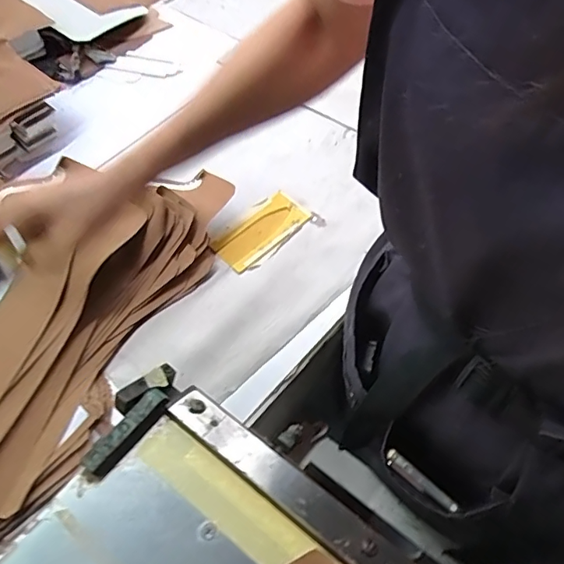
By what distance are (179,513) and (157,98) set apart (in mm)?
715

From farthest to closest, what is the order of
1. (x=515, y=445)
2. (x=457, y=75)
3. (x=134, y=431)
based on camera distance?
(x=134, y=431) → (x=515, y=445) → (x=457, y=75)

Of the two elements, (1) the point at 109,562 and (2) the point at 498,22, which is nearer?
(2) the point at 498,22

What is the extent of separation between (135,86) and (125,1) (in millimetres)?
253

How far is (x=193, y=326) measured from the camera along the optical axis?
2.101 ft

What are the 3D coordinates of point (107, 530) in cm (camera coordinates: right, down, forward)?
(-14.2, 20.1, 40.7)

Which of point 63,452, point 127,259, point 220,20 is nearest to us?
point 63,452

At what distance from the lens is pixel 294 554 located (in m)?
0.391

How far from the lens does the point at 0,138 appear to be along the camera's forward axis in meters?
0.744

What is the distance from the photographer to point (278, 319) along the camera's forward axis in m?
0.634

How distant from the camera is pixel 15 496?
507mm

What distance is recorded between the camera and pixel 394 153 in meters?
0.298

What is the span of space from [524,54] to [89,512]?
1.423ft

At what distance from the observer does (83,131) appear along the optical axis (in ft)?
2.680

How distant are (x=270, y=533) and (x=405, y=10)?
376 mm

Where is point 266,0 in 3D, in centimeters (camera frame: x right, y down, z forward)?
(-3.4, -59.9, 106.9)

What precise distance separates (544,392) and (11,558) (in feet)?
1.356

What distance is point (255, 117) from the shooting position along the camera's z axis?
16.71 inches

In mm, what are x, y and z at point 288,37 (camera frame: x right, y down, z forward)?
(5, -200, 411)

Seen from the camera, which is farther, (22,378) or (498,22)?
(22,378)

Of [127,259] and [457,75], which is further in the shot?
[127,259]

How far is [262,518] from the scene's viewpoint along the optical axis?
40.9cm

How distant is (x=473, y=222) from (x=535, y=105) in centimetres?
6.4
